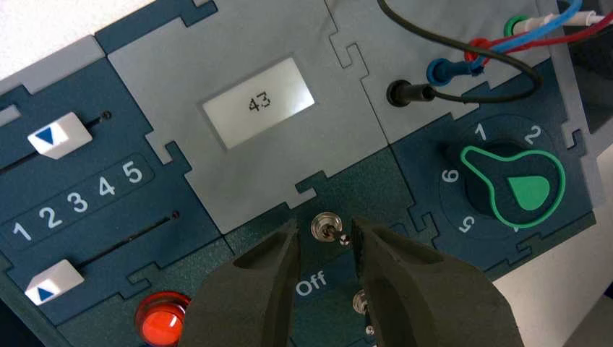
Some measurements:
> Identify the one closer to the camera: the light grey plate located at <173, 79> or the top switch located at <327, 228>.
Going with the light grey plate.
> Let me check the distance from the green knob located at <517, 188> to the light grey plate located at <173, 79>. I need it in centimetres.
17.5 centimeters or so.
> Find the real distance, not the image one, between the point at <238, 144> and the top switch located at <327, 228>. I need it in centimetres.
My estimate is 6.3 centimeters.
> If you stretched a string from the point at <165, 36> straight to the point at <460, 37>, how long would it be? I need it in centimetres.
My estimate is 14.2 centimeters.
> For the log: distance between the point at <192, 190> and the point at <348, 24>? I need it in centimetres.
That's roughly 11.0 centimeters.
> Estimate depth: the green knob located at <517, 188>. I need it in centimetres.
It's roughly 15.6 centimeters from the lens.
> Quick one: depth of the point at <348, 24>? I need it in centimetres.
Somewhere near 14.8 centimeters.
